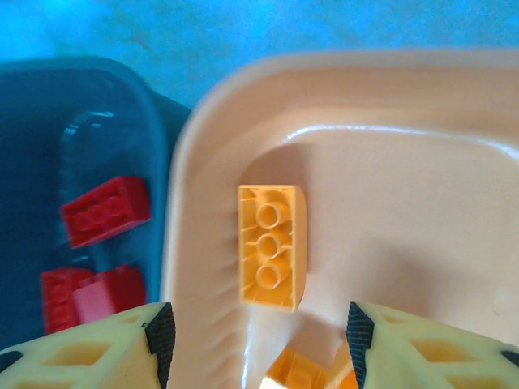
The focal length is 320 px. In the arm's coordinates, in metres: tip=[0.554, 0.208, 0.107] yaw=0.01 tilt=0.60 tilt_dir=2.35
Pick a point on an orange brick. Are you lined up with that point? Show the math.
Orange brick: pixel (272, 247)
Where the gripper would land, going straight down: (330, 257)
Error right in the image ≈ -0.027 m
Error up in the image ≈ 0.006 m
Image right, in the arm's axes = (cos(yaw), sin(yaw)) = (cos(0.01), sin(0.01)) = (1.000, 0.010)
Image up, in the arm's axes = (-sin(yaw), cos(yaw)) = (-0.010, 1.000)
Move = error right * image right + error up * image up = -0.027 * (1.000, 0.010) + 0.006 * (-0.010, 1.000) = (-0.027, 0.006) m
Target = tip + move = (0.554, 0.208) + (-0.027, 0.006) = (0.527, 0.214) m
Length of the move = sqrt((-0.027)^2 + 0.006^2) = 0.028 m
Lined up (within 0.02 m)? 0.028 >= 0.02, so no
